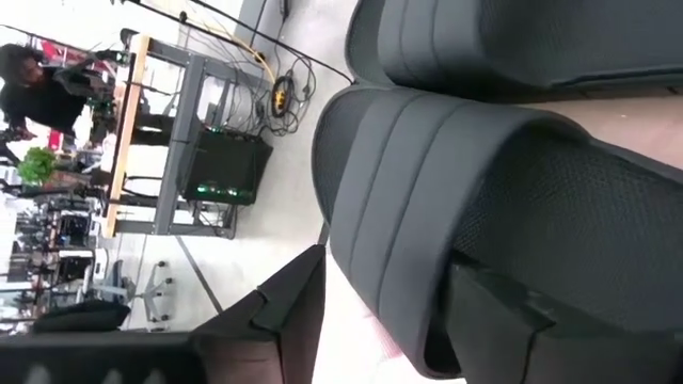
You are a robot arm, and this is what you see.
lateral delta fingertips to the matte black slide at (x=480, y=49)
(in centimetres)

About 3.3 cm to the right.

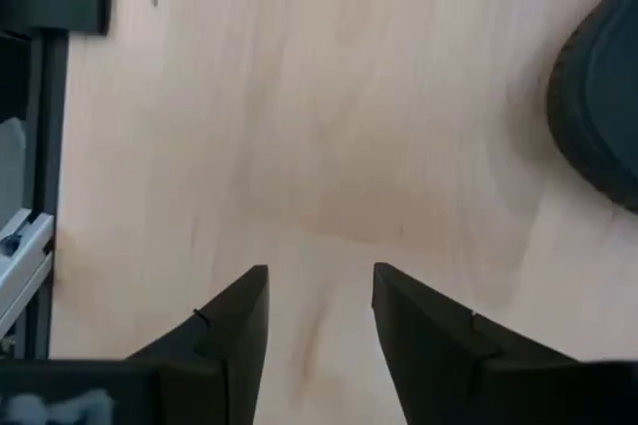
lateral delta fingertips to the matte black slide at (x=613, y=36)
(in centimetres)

About 8.3 cm to the right.

